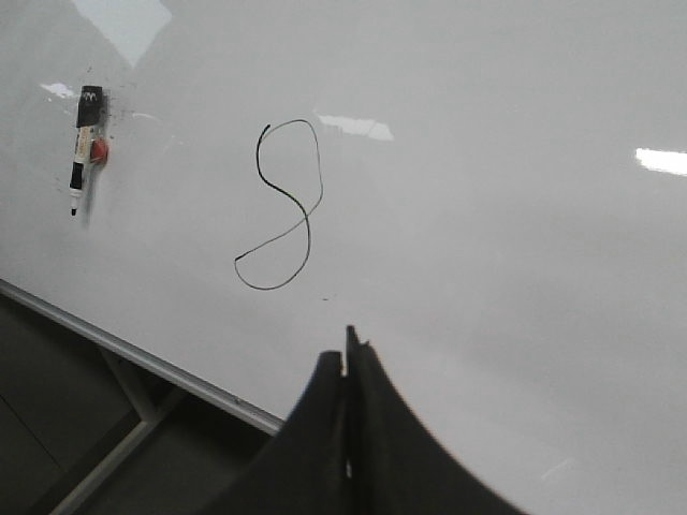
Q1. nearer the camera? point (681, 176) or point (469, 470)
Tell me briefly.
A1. It looks like point (681, 176) is nearer.

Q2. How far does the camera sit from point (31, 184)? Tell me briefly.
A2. Close to 66.0 cm.

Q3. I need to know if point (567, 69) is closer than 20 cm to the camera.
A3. nope

